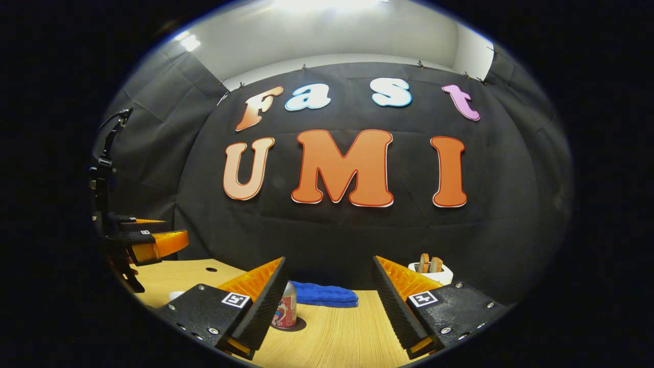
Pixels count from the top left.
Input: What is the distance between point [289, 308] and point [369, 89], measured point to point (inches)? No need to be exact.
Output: 35 in.
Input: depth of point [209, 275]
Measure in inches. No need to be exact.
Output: 17 in.
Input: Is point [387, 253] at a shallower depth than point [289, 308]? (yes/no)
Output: No.
